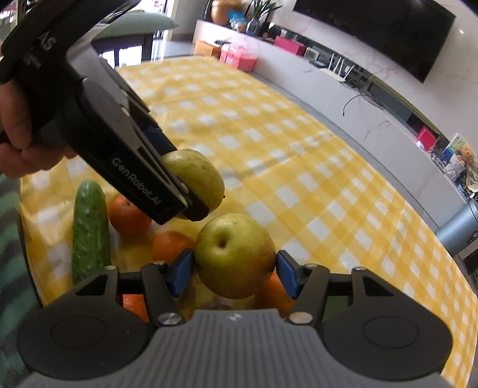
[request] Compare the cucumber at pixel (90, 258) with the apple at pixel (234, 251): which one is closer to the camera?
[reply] The apple
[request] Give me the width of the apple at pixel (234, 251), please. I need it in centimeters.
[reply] 5.0 cm
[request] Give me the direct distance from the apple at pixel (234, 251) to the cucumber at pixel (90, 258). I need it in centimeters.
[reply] 12.4 cm
